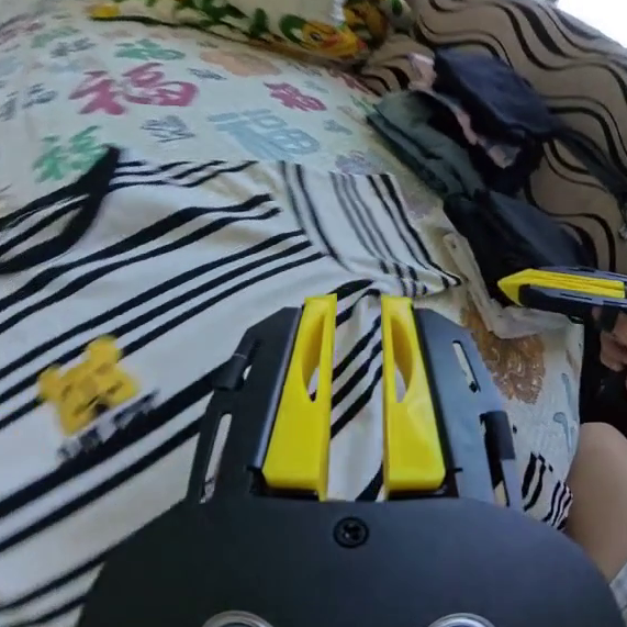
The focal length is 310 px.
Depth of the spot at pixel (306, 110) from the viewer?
62.0 centimetres
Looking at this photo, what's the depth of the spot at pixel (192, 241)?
33.2 centimetres
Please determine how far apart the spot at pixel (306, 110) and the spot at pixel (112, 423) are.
69.9 centimetres
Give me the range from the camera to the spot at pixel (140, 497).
20.0 centimetres
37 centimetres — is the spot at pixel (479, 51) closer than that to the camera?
No
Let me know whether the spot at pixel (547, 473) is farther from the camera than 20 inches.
No
